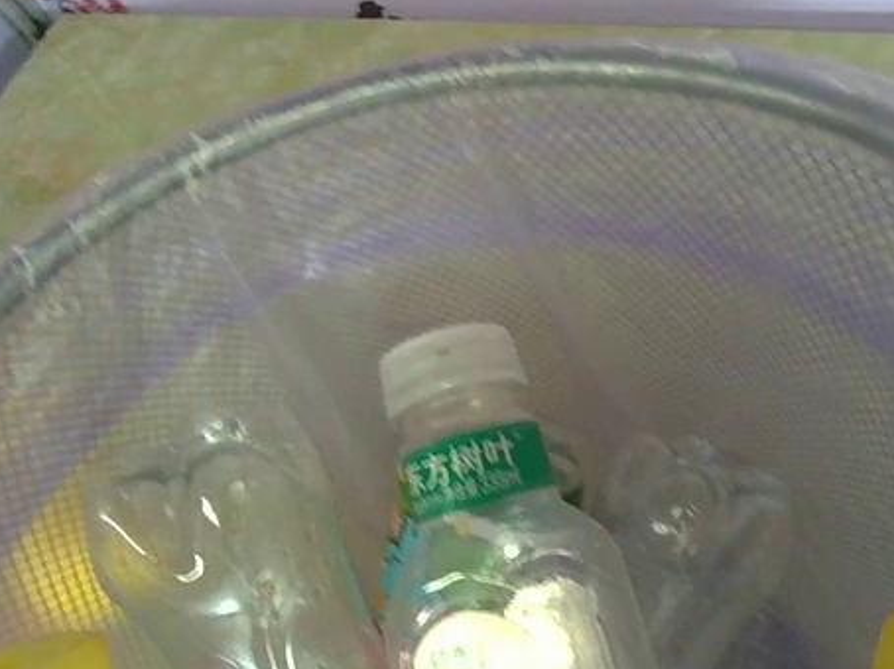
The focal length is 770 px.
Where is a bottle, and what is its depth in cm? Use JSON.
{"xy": [518, 648], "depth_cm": 17.9}
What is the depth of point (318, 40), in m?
0.637
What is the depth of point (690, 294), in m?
0.197
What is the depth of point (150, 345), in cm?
19.5
